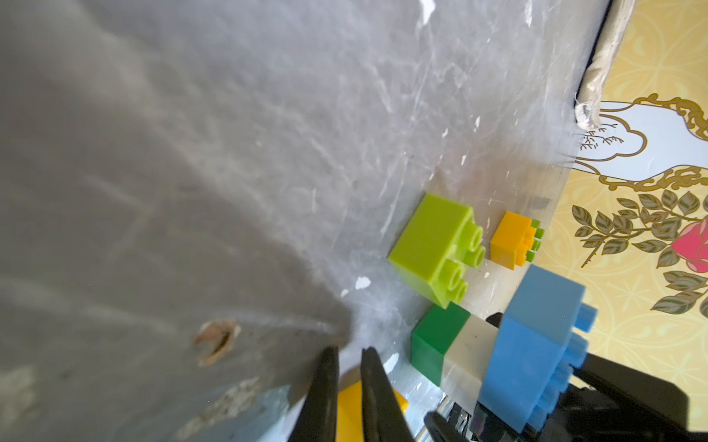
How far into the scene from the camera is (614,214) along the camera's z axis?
536mm

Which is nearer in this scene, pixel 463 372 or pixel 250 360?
pixel 250 360

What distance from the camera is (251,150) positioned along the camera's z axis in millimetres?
51

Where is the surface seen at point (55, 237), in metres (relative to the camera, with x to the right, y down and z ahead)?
(-0.041, 0.002, 0.035)

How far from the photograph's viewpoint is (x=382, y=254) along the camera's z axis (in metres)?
0.101

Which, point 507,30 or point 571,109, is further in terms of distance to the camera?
point 571,109

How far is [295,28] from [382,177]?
0.046m

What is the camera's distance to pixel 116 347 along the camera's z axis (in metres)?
0.045

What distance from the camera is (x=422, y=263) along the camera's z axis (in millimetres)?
98

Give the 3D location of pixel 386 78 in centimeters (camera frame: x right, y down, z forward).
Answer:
(0.9, -3.7, 7.3)

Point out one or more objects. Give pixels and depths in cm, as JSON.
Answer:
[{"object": "dark green brick", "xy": [437, 344], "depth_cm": 14.7}, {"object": "white brick", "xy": [470, 352], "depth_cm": 14.4}]

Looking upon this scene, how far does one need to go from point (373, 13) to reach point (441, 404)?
1.070 ft

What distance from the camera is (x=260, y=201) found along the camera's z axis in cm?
5.6

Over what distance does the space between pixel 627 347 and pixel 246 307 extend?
773 millimetres

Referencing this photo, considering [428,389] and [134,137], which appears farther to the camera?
[428,389]

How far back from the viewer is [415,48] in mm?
77

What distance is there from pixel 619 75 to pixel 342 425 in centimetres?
72.0

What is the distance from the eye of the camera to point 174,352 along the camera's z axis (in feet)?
0.174
